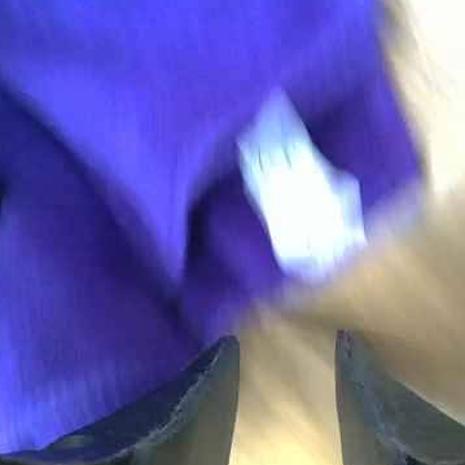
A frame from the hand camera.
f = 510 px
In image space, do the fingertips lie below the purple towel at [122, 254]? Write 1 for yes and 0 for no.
1.

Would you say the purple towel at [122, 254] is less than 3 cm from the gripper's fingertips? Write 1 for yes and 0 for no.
0

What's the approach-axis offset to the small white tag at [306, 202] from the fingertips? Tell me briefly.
1.6 cm along the approach axis.

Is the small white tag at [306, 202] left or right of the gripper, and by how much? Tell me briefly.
About 0.6 cm to the right.

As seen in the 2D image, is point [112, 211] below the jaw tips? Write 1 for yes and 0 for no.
0.

